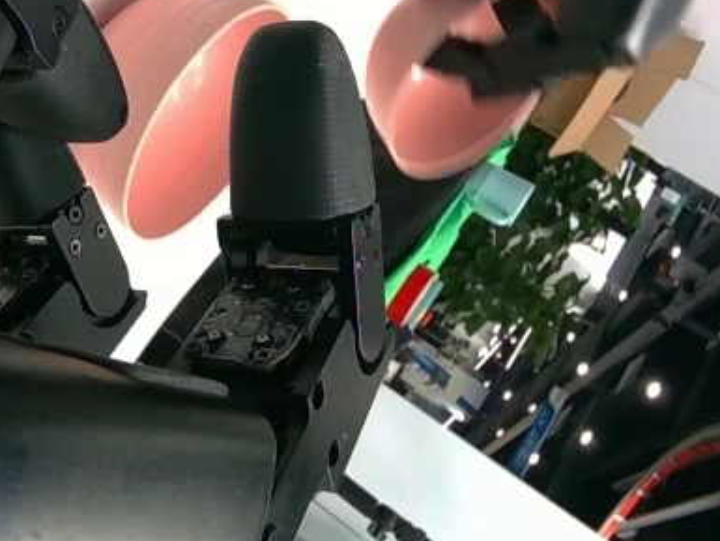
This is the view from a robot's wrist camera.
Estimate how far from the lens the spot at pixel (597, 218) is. 387.6 centimeters
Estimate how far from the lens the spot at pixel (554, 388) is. 539.4 centimeters
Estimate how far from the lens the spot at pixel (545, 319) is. 382.9 centimeters
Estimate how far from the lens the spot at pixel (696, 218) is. 510.1 centimeters
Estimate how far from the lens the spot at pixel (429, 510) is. 269.0 centimeters
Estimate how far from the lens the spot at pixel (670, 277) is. 525.9 centimeters
